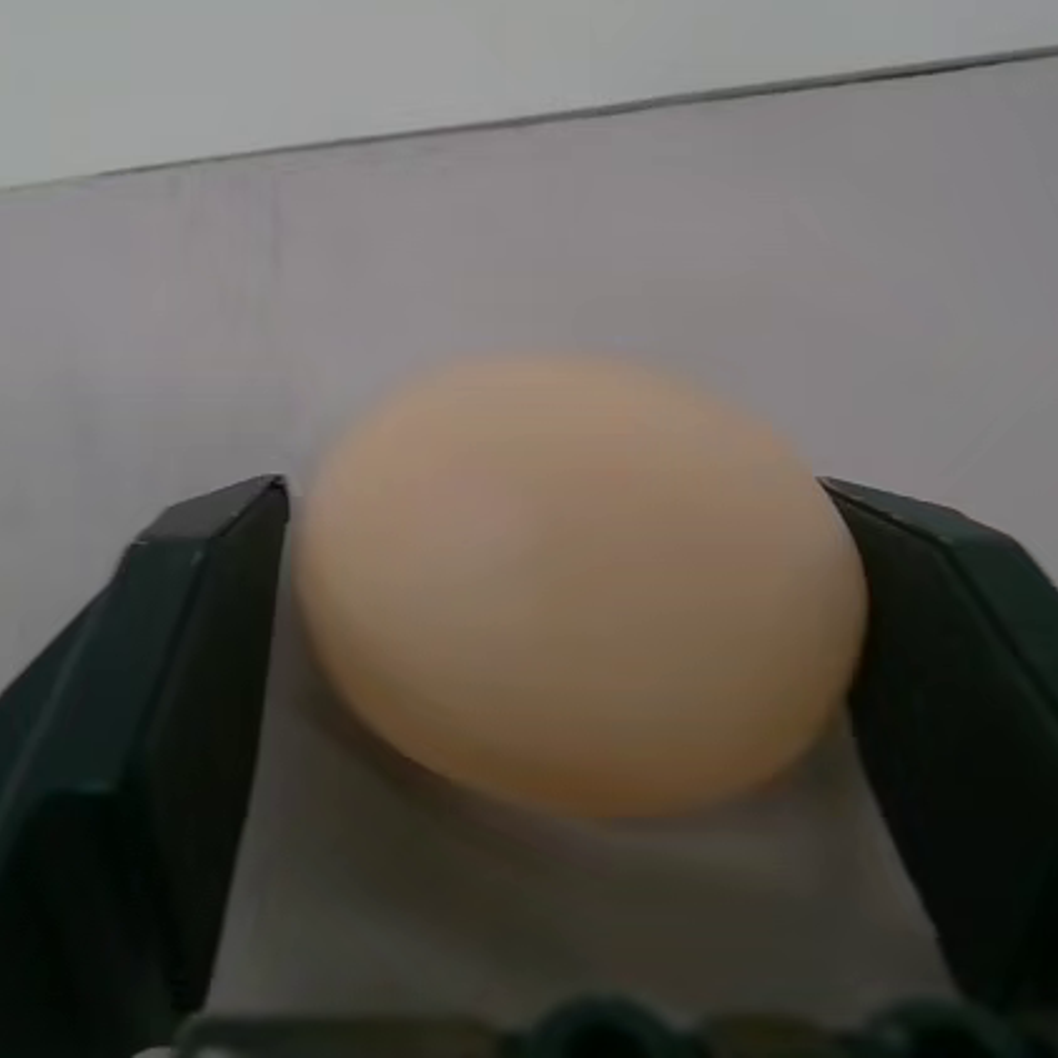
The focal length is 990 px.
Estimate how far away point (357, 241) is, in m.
0.12
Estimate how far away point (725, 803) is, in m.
0.09
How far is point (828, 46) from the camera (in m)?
0.14
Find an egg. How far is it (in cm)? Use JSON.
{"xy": [582, 592], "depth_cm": 7.6}
